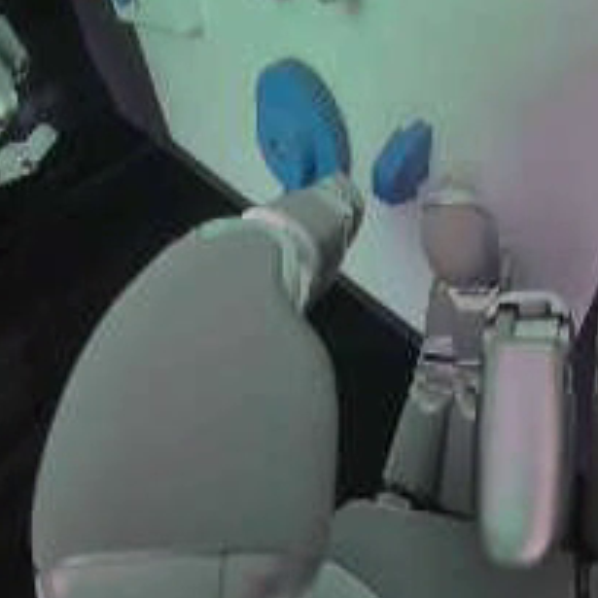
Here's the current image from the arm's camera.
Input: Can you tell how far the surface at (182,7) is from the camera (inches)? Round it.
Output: 9 in
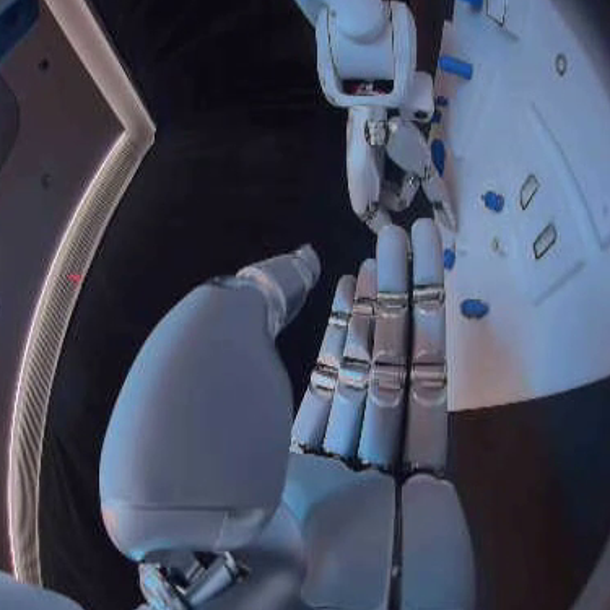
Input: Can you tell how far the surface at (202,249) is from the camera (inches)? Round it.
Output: 34 in
